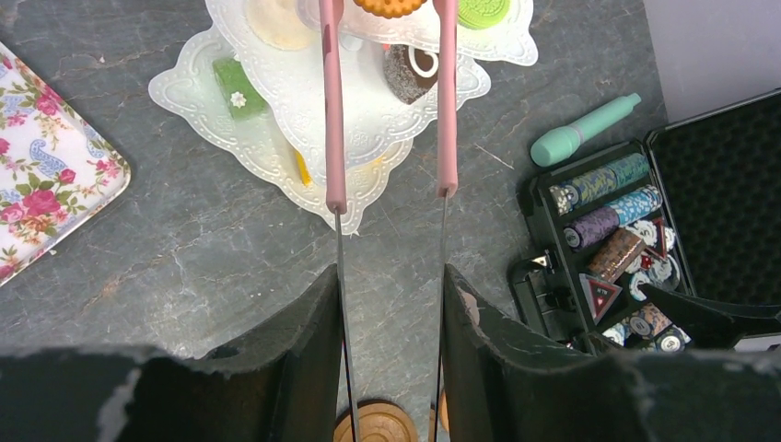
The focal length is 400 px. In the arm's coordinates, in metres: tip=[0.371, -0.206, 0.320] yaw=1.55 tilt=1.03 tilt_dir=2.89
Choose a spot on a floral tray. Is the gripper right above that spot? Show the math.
Floral tray: pixel (64, 169)
Spot straight below the gripper: (293, 269)
Gap right in the picture ≈ -0.209 m
Gap up in the picture ≈ 0.091 m
Picture right, in the arm's axes = (cos(yaw), sin(yaw)) = (cos(1.55), sin(1.55)) = (0.021, 1.000)
Picture up, in the arm's axes = (-sin(yaw), cos(yaw)) = (-1.000, 0.021)
Move = gap right · picture right + gap up · picture up = -0.209 · (0.021, 1.000) + 0.091 · (-1.000, 0.021) = (-0.095, -0.207) m
Target = tip + move = (0.371, -0.206) + (-0.095, -0.207) = (0.276, -0.413) m
Distance to move = √((-0.095)² + (-0.207)²) = 0.228 m
Lined up (within 0.02 m)? 0.228 ≥ 0.02, so no
